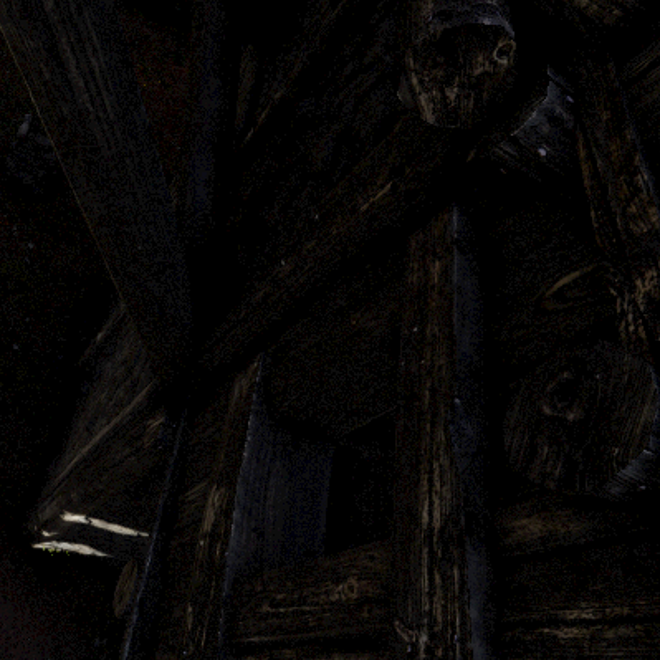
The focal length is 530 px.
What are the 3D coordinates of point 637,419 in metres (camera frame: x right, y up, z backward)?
(0.54, -0.16, -1.03)

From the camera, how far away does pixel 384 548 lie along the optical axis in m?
1.52

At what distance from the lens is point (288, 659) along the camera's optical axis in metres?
1.69

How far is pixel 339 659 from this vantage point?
152cm

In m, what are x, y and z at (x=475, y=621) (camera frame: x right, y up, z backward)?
(0.30, -0.63, -1.18)

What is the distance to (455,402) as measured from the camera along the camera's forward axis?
4.72 ft

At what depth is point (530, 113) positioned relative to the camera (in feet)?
5.02

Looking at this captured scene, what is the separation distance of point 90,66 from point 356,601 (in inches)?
78.7

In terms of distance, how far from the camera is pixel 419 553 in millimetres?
1329

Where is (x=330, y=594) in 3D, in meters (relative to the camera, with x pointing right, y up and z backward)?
(-0.01, -0.81, -1.61)

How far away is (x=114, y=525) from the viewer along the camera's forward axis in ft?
18.2

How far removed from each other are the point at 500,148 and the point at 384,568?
47.7 inches

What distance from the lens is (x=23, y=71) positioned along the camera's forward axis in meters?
1.86

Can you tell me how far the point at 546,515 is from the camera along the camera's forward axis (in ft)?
4.09
